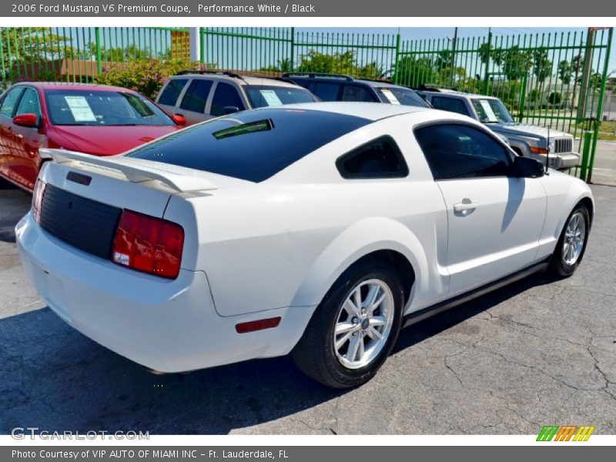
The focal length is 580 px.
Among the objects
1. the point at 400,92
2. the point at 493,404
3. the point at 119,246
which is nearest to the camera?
the point at 119,246

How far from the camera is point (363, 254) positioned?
3.13 metres

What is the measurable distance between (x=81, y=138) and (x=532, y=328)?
4.96 metres

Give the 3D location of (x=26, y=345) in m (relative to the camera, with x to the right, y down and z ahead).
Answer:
(-1.80, 0.73, 3.74)

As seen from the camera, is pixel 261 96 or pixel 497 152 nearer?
pixel 497 152

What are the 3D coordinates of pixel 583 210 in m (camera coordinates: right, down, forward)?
(2.58, -0.19, 5.48)

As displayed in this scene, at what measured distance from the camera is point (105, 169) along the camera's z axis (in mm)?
3031

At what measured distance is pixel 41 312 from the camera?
4258 mm

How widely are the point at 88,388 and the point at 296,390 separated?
3.81 ft

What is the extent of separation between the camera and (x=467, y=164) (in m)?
4.12

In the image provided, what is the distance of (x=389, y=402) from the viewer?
323cm

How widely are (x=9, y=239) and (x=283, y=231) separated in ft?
14.7

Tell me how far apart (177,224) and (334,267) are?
85 cm

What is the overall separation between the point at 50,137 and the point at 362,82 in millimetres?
6073

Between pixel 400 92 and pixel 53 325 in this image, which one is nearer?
pixel 53 325

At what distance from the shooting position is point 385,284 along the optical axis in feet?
11.1

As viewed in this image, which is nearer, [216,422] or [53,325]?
[216,422]

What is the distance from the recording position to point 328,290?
303cm

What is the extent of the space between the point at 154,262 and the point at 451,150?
228 centimetres

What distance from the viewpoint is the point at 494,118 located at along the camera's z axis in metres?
12.1

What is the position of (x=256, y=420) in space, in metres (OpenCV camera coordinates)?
(-0.27, 0.98, 3.03)

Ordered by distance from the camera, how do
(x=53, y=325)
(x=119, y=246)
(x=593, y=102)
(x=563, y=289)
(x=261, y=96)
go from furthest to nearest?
(x=593, y=102) > (x=261, y=96) > (x=563, y=289) > (x=53, y=325) > (x=119, y=246)

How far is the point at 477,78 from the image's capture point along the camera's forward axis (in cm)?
1727
